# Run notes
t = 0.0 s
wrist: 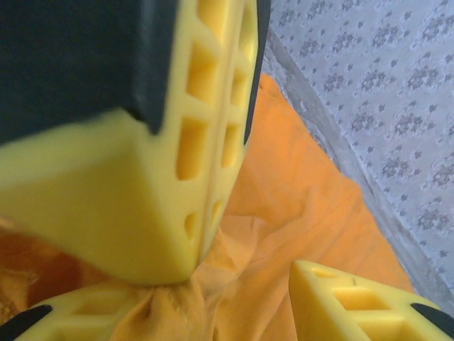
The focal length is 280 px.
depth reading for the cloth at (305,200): 34.5 cm
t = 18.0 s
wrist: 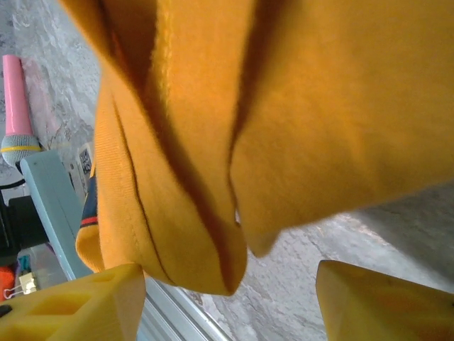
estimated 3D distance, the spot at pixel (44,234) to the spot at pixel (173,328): 20.2 cm
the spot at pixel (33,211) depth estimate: 31.8 cm
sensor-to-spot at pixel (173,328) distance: 23.6 cm
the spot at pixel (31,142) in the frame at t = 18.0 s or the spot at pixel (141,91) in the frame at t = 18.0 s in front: the spot at pixel (141,91) in the frame at t = 18.0 s
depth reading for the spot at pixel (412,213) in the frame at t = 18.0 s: 10.0 cm
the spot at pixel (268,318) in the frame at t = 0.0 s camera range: 19.1 cm
